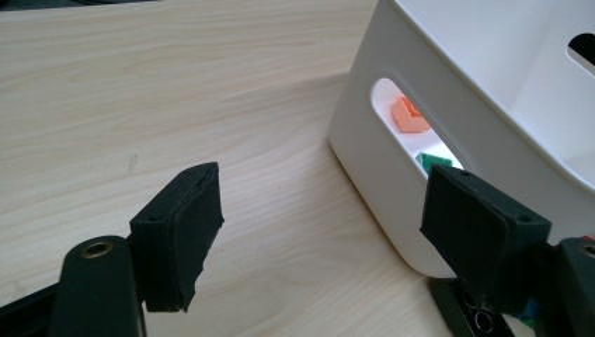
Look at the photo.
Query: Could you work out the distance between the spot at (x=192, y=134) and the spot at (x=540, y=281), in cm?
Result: 25.6 cm
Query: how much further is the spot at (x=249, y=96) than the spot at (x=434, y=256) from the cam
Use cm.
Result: 9.7 cm
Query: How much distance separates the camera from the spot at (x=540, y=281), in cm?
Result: 6.6 cm
